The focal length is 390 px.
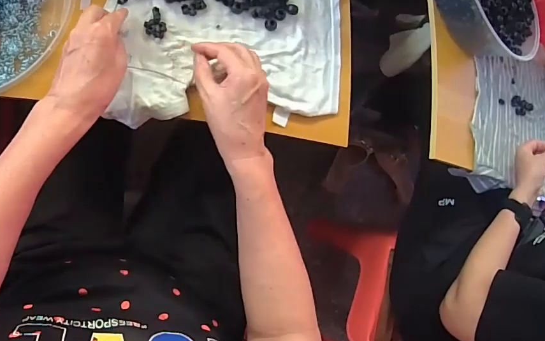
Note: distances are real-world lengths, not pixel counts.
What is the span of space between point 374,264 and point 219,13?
620mm

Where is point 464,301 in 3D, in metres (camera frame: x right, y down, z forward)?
(0.293, 0.178, 0.503)

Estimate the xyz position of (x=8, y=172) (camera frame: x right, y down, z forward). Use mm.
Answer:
(-222, 1, 281)

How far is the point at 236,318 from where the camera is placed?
46.8cm

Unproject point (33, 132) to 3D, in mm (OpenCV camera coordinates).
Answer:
(-206, -35, 297)

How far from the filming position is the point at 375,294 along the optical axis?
799 mm

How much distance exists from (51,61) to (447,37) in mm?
571

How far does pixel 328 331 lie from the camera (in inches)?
44.65

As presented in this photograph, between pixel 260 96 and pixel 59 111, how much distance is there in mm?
198

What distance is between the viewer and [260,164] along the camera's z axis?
407 millimetres

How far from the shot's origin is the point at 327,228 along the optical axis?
1089 millimetres

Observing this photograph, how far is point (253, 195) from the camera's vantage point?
1.323ft

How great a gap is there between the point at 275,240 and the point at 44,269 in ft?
0.84

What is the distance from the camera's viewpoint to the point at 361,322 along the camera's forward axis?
79.6 cm

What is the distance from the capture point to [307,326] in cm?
41.5

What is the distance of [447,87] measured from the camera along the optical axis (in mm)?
566
